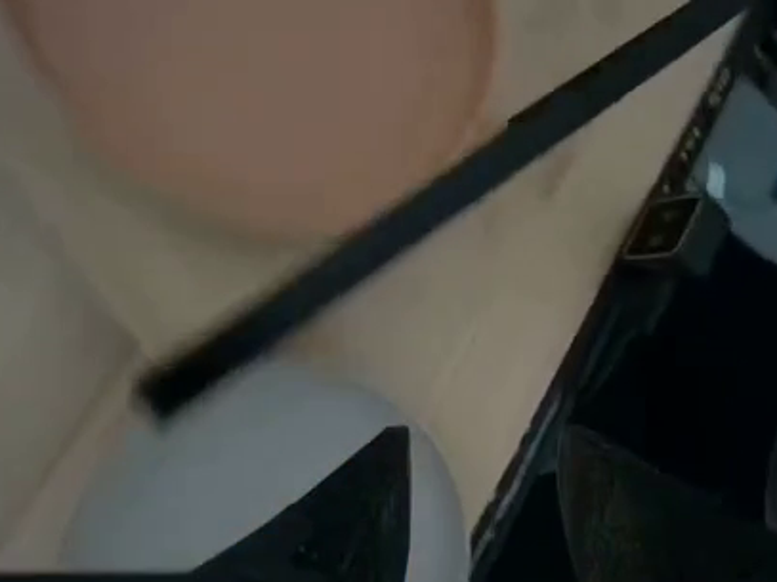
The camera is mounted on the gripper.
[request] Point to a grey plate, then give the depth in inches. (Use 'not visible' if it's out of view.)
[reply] (243, 506), 11.8in
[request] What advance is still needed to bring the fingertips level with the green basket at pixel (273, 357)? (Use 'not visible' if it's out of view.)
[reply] not visible
